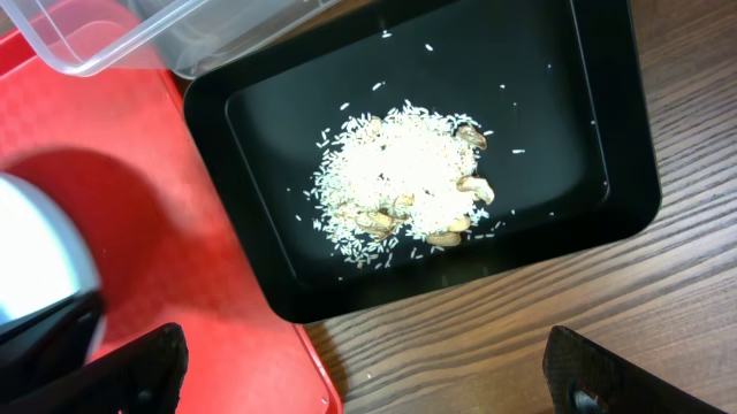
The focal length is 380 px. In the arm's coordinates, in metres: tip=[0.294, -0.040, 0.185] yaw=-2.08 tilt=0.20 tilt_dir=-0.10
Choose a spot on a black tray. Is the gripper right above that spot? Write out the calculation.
Black tray: pixel (546, 46)
Going straight down, the gripper lands at: (386, 191)
Offset right in the image ≈ 0.103 m
Offset up in the image ≈ 0.099 m
Image right, in the arm's axes = (cos(yaw), sin(yaw)) = (cos(-2.08), sin(-2.08)) = (-0.487, -0.873)
Image up, in the arm's axes = (-sin(yaw), cos(yaw)) = (0.873, -0.487)
Move = offset right * image right + offset up * image up = 0.103 * (-0.487, -0.873) + 0.099 * (0.873, -0.487) = (0.036, -0.138) m
Target = tip + move = (0.294, -0.040) + (0.036, -0.138) = (0.330, -0.178) m
Distance to move = sqrt(0.036^2 + (-0.138)^2) = 0.143 m
Lined up (within 0.02 m)? 0.143 >= 0.02, so no
